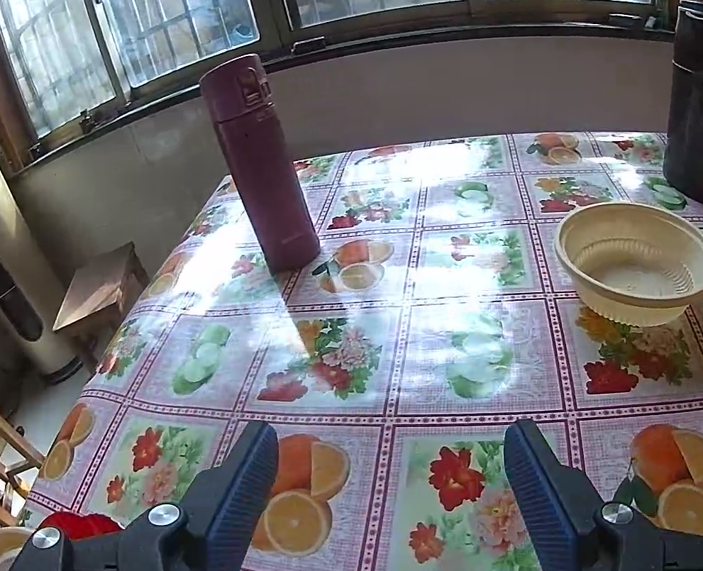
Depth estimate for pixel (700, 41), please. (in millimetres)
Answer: 297 millimetres.
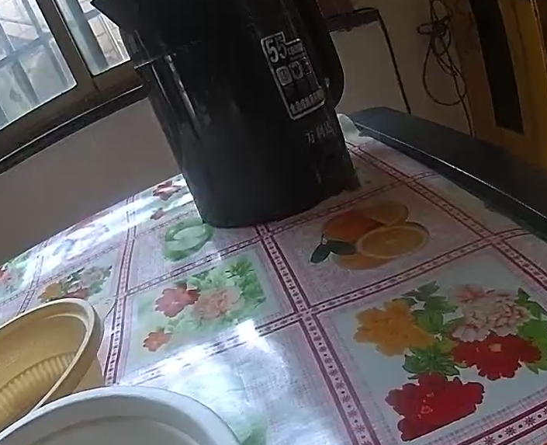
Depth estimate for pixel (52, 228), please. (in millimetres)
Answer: 1158 millimetres.
